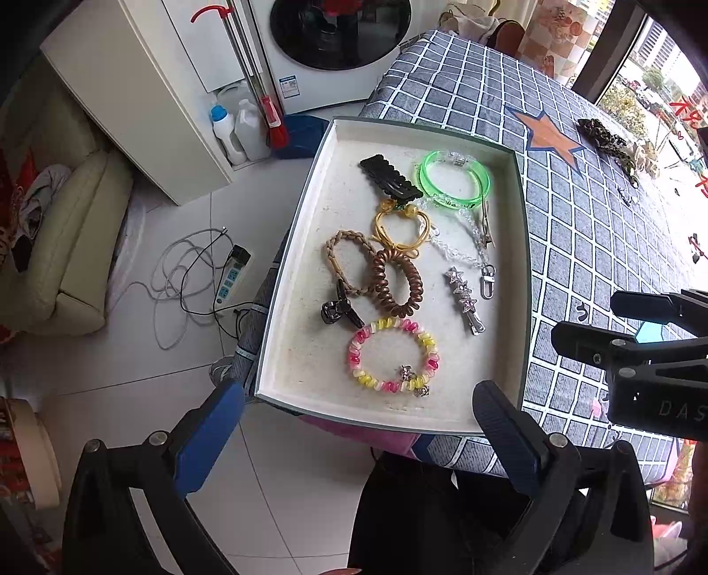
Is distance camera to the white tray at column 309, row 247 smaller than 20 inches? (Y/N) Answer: Y
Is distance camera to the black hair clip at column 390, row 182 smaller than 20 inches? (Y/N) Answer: Y
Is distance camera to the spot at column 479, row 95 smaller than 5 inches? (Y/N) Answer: N
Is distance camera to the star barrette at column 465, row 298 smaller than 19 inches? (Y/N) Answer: Y
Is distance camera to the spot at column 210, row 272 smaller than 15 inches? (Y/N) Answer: N
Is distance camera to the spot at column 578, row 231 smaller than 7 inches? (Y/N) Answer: N
